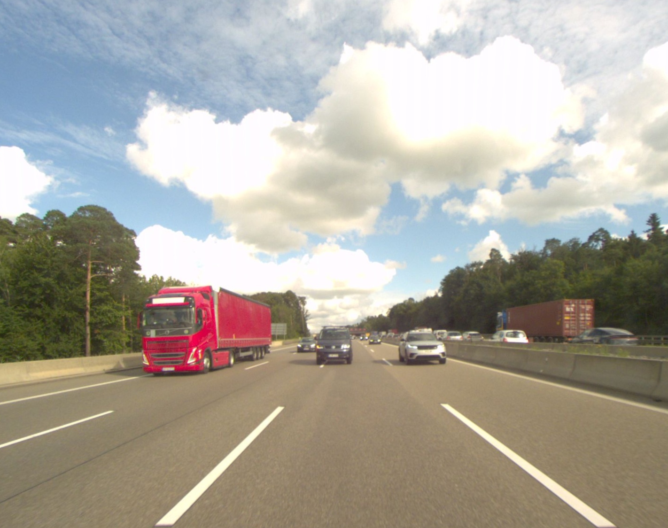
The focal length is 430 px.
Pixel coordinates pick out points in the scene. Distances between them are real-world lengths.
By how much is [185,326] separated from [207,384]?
3.96 meters

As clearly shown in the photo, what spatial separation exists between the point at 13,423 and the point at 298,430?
6.36m

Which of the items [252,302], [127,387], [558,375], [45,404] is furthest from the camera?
[252,302]

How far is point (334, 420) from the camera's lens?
7978 millimetres

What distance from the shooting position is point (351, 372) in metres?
18.0

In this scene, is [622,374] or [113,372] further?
[113,372]

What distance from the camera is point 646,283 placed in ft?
202

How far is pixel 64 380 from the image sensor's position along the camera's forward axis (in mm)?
17738

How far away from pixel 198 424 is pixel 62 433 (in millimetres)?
2405

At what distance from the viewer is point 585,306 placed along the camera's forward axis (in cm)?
3221

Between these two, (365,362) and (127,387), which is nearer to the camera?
(127,387)

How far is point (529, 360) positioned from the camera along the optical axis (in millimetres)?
15200

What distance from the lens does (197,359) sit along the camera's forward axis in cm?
1776

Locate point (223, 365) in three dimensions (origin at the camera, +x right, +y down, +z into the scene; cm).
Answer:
(-551, 513, 2103)

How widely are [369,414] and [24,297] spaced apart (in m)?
61.4

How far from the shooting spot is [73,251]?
6081 cm

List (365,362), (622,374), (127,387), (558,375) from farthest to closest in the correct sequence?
(365,362) > (127,387) > (558,375) > (622,374)

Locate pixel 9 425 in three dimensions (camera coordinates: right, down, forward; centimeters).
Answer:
(-673, 337, 866)

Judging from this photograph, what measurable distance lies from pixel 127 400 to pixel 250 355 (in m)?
15.1

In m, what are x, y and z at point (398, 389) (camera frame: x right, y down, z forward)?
(1.91, 3.73, 12.16)

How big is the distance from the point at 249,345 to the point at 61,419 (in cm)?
1717

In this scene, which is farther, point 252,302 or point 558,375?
point 252,302

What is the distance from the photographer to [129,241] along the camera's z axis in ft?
236
